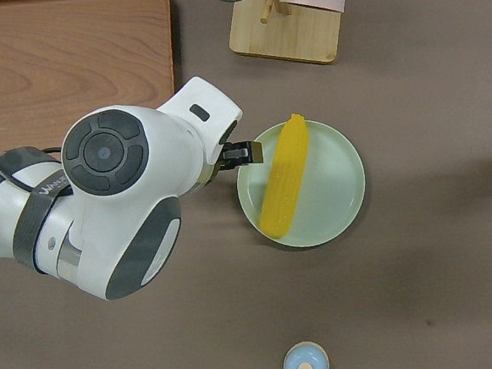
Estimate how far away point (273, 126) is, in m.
0.850
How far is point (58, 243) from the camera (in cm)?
49.3
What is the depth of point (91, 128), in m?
0.458
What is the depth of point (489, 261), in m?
0.845
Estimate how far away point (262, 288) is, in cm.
84.1
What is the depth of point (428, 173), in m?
0.851
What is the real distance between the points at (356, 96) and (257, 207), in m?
0.223
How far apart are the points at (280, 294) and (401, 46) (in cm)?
41.1
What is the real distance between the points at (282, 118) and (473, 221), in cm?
32.0
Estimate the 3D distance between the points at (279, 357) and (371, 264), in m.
0.188
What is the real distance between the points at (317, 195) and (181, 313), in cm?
26.1
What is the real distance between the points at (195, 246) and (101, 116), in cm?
40.8
